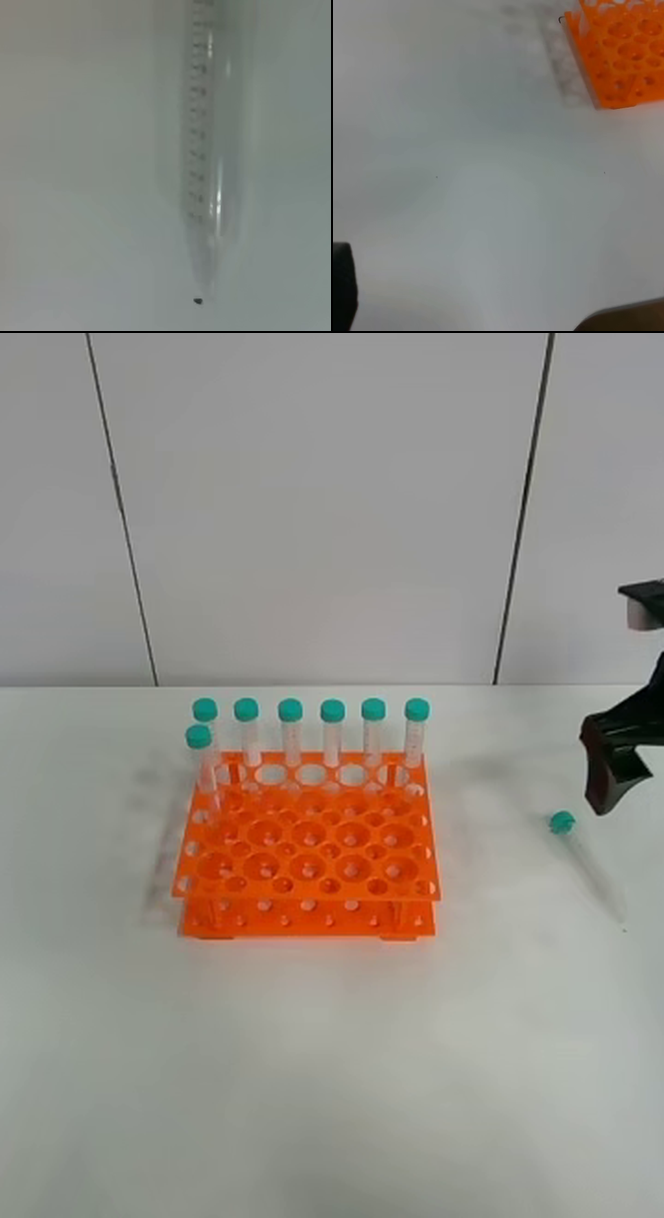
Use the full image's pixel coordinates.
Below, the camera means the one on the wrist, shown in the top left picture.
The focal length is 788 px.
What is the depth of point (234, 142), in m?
0.24
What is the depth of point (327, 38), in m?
0.24
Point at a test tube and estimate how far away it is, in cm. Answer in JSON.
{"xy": [217, 96], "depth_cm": 24.0}
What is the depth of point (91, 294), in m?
0.25
